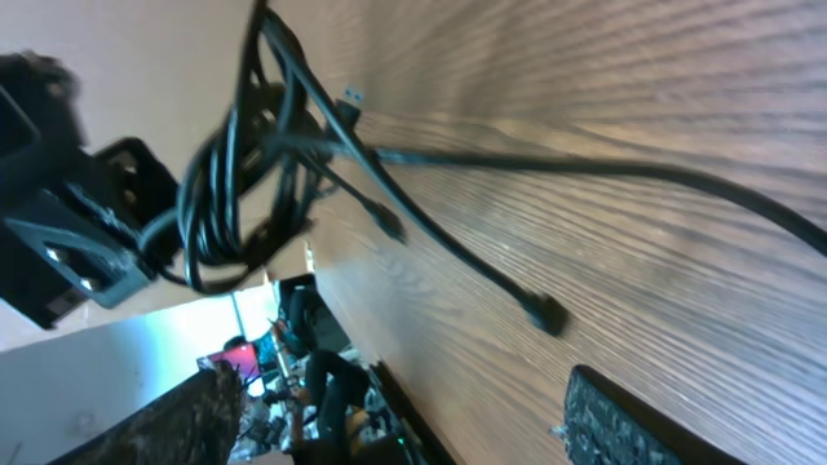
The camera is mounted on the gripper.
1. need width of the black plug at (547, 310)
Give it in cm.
Roughly 3.1 cm.
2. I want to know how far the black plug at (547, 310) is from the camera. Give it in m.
Roughly 0.257 m.
